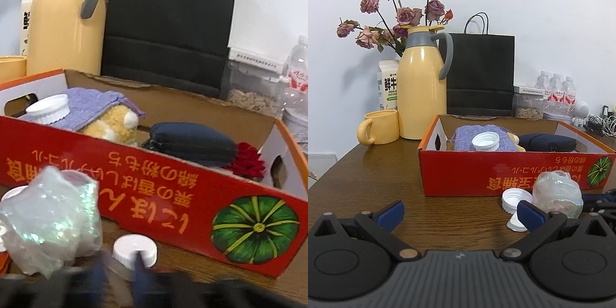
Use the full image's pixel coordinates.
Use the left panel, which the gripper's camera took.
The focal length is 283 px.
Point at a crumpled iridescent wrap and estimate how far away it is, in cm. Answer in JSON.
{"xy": [49, 220], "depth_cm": 13.8}
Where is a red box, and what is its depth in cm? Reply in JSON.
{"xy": [83, 154], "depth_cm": 18.9}
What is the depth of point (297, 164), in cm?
20.9
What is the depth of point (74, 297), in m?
0.085
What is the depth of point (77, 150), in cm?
18.9
